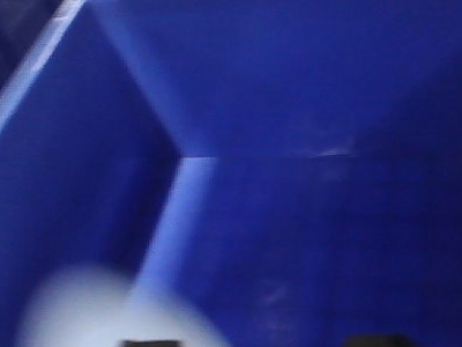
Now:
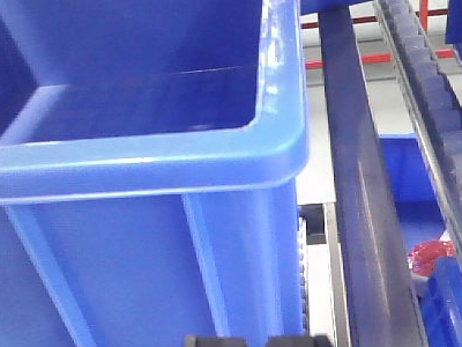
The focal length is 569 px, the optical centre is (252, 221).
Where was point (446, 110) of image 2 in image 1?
out of view
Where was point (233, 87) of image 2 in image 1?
[440, 197]
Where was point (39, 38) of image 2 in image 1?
[186, 107]
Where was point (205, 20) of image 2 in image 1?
[407, 101]
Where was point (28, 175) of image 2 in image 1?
out of view
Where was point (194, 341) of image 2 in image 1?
moved
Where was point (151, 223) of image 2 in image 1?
out of view
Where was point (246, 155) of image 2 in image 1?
out of view
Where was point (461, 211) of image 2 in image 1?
out of view
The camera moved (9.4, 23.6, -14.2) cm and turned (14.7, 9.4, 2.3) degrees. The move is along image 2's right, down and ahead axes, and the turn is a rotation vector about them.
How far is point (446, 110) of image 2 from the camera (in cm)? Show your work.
Same point in image 1: out of view, so can't triangulate
Depth by eye ~ 52.6 cm
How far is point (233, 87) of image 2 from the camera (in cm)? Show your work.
Same point in image 1: (440, 197)
Lens distortion: small
With the camera's turn undone = (440, 197) rotated by (-14.7, -9.4, -2.3) degrees = (345, 338)
Disparity in y = 338 - 87 = 251 px
Pixels from centre = 338 - 221 = 117 px
Depth = (focal length * move down - pixels from centre * move ahead) / disparity = (569 * 23.6 - 117 * (-14.2)) / 251 = (13428.4 - (-1661.4)) / 251 = 15089.8 / 251 = 60.1 cm
